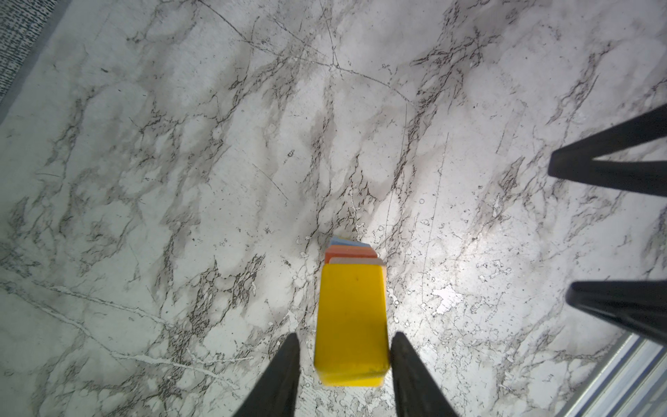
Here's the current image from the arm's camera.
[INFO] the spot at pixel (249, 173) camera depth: 0.26 m
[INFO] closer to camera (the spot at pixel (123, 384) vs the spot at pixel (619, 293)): the spot at pixel (619, 293)
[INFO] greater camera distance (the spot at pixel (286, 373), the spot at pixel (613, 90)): the spot at pixel (613, 90)
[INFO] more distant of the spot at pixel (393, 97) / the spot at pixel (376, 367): the spot at pixel (393, 97)
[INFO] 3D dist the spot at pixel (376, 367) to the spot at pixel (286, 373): 0.04 m
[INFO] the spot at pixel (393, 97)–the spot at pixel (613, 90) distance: 0.24 m
